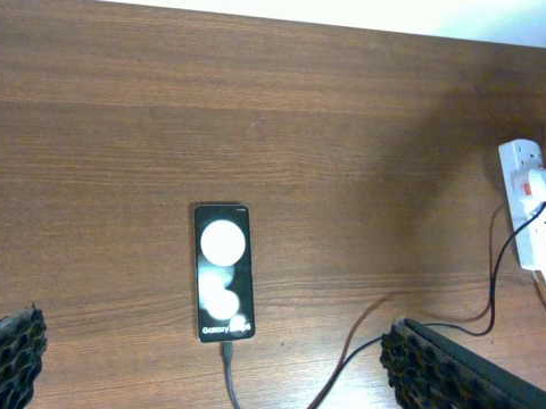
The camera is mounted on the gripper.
Q1. I want to know the distance between the gripper fingertips and the phone. A rough figure will do. Spell it out.
A1. thirty-seven centimetres

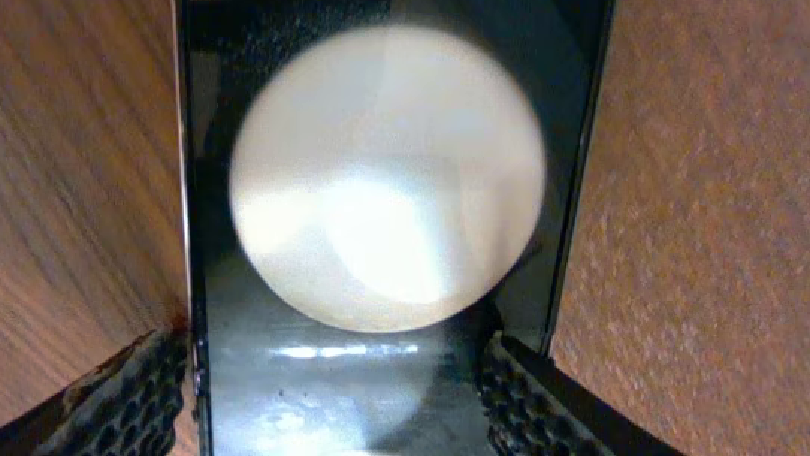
Q2. I want to know the distance between the gripper fingertips and the phone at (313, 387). A rough figure will do. Spell it out.
A2. one centimetre

